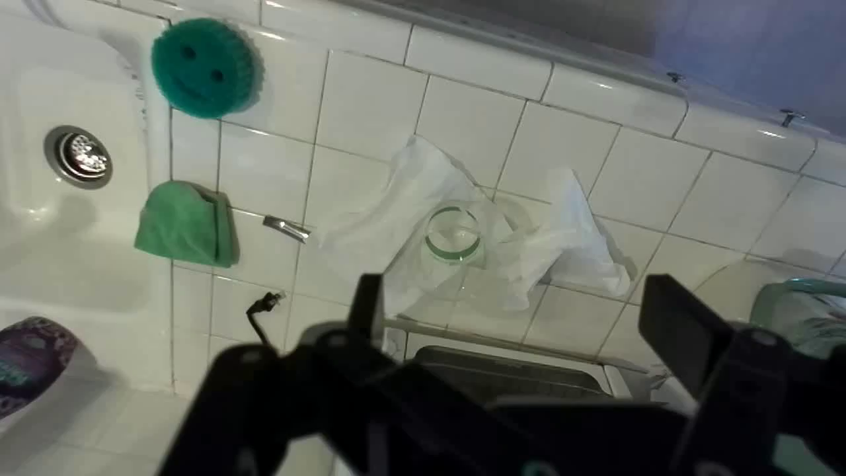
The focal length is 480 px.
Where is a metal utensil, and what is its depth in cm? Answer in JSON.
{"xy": [285, 229], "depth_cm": 62.7}
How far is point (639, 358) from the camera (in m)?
0.702
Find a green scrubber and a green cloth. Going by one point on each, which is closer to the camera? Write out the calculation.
Green scrubber: at (201, 68), depth ≈ 50.2 cm
Green cloth: at (186, 225), depth ≈ 60.8 cm
Compare the depths: 50.2 < 60.8
Closer: green scrubber
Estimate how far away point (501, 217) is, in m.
0.598
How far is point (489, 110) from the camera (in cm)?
54.5
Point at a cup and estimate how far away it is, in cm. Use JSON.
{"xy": [453, 234], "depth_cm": 61.8}
